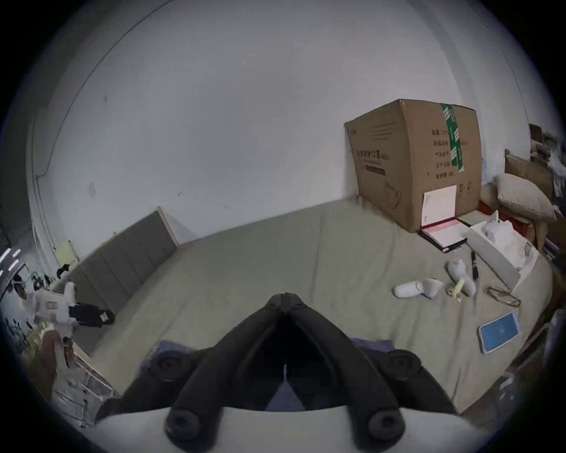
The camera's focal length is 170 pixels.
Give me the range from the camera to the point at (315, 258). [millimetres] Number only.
597
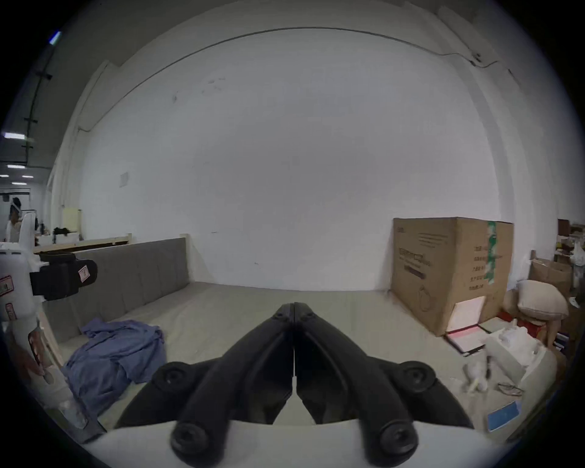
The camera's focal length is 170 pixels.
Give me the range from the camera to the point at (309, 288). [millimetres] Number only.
1144
